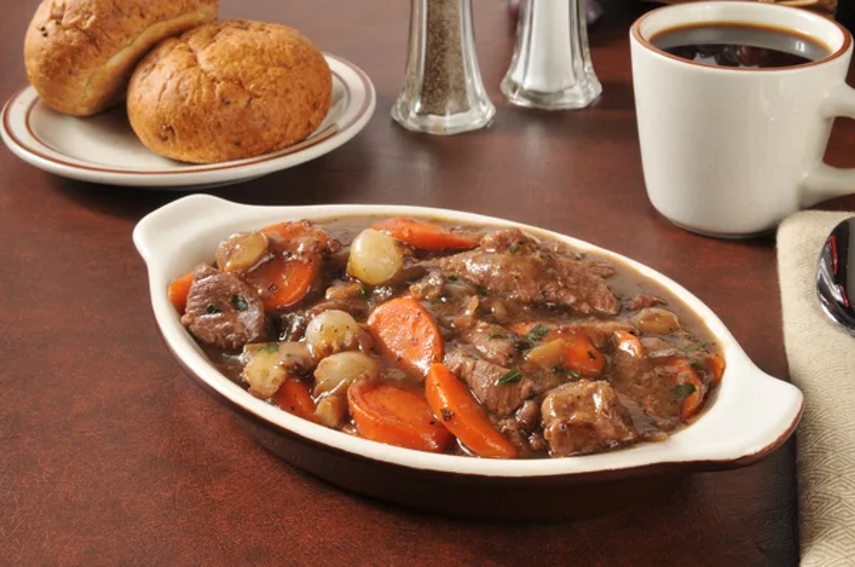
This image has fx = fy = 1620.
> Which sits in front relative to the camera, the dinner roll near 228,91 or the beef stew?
beef stew
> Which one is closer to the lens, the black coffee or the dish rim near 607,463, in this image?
dish rim
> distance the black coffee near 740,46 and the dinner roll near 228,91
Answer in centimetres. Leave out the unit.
20.4
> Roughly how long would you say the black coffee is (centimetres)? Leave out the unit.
7.0
